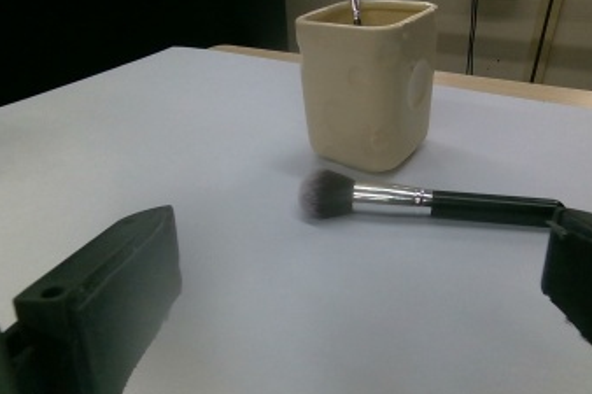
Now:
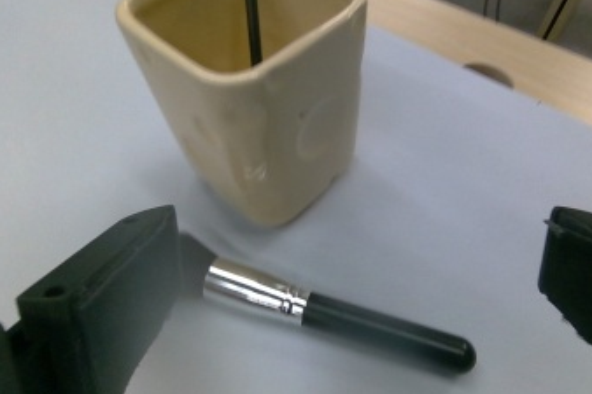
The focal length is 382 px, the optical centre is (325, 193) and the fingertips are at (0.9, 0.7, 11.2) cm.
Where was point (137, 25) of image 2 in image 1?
[312, 20]
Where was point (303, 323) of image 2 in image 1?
[433, 210]
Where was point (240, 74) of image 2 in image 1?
[390, 25]
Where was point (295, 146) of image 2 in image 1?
[407, 92]
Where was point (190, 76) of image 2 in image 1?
[357, 31]
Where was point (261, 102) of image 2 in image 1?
[399, 42]
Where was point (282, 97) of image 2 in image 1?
[407, 45]
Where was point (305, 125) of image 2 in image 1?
[412, 77]
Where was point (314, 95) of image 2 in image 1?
[419, 54]
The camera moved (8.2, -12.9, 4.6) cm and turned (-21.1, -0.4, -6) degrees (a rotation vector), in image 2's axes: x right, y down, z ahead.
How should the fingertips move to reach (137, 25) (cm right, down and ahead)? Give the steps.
Same point in image 1: (312, 20)
Lens distortion: small
Corrected for the turn = (312, 20) rotated by (21.1, 0.4, 6) degrees = (344, -195)
Parallax in y = -195 - 25 = -220 px
Pixels from centre = -195 - 193 = -388 px
Depth = (focal length · move down - pixels from centre · move ahead) / parallax = (382 · (-12.9) - (-388) · 4.6) / (-220) = (-4927.8 - (-1784.8)) / (-220) = -3143 / (-220) = 14.3 cm
Right of the camera = (x - centre x) · depth / focal length = (137 - 325) · 14.3 / 382 = -7.0 cm
Down from the camera = (y - centre y) · depth / focal length = (25 - 193) · 14.3 / 382 = -6.3 cm
From the fingertips = (right, down, depth) - fingertips = (-7.0, -6.3, 14.3) - (0.9, 0.7, 11.2) = (-7.9, -7.0, 3.1) cm
Between the fingers? no
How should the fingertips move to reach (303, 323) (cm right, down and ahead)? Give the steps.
Same point in image 1: (433, 210)
Lens distortion: small
Corrected for the turn = (433, 210) rotated by (21.1, 0.4, 6) degrees = (446, 77)
Parallax in y = 77 - 323 = -246 px
Pixels from centre = 77 - 193 = -116 px
Depth = (focal length · move down - pixels from centre · move ahead) / parallax = (382 · (-12.9) - (-116) · 4.6) / (-246) = (-4927.8 - (-533.6)) / (-246) = -4394.2 / (-246) = 17.9 cm
Right of the camera = (x - centre x) · depth / focal length = (303 - 325) · 17.9 / 382 = -1.0 cm
Down from the camera = (y - centre y) · depth / focal length = (323 - 193) · 17.9 / 382 = 6.1 cm
From the fingertips = (right, down, depth) - fingertips = (-1.0, 6.1, 17.9) - (0.9, 0.7, 11.2) = (-1.9, 5.4, 6.7) cm
Between the fingers? no
